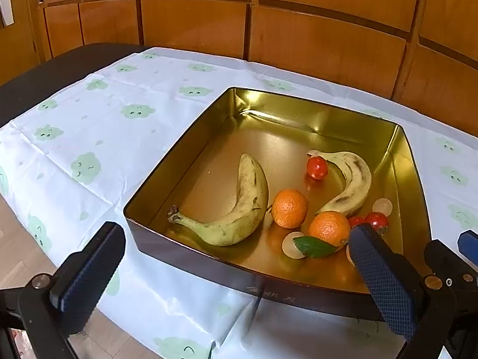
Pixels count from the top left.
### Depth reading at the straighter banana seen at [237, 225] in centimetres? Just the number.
23.6

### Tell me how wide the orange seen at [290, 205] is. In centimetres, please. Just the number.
3.5

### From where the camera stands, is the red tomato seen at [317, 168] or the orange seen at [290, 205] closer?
orange

